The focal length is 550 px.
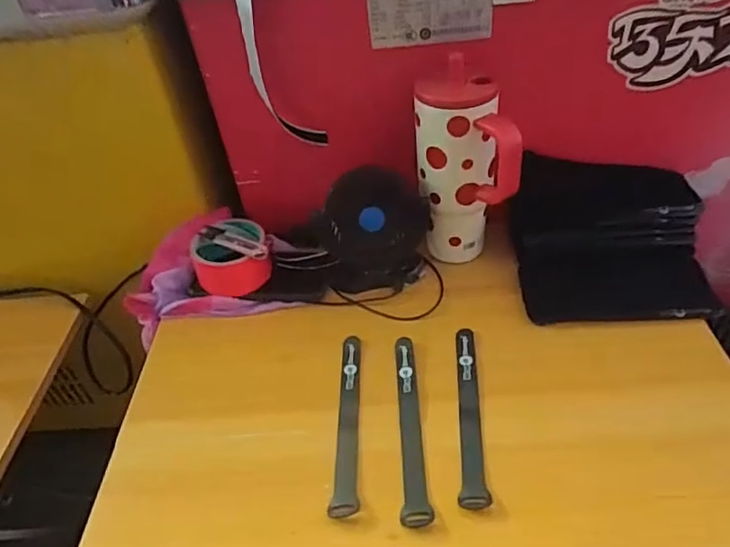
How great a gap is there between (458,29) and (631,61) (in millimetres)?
189

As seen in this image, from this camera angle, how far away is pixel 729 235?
73.7 centimetres

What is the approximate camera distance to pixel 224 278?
64.5cm

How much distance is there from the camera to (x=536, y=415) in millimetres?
502

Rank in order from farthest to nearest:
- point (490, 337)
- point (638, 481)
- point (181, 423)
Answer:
point (490, 337) > point (181, 423) > point (638, 481)

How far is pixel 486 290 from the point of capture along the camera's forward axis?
2.071ft

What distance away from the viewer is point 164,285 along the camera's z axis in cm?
66.6

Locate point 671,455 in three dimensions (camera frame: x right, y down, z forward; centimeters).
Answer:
(25.5, 15.1, 45.4)

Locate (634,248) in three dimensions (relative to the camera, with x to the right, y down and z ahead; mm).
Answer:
(318, -29, 647)

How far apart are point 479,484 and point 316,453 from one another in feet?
0.476

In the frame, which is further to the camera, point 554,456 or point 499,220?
point 499,220

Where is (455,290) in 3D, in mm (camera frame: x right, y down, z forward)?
(106, 19, 639)

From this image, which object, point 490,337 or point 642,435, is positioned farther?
point 490,337

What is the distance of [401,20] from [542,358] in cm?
37.0

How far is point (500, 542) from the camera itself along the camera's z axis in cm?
42.8

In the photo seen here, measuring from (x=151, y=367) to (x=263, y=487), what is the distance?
0.184m

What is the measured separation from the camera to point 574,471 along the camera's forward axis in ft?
1.499

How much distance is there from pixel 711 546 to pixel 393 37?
529 mm

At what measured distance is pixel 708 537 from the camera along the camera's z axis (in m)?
0.408

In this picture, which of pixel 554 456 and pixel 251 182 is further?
pixel 251 182

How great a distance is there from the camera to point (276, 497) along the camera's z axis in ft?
1.541

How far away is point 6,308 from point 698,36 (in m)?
1.132

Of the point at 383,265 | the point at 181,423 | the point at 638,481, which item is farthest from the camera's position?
the point at 383,265
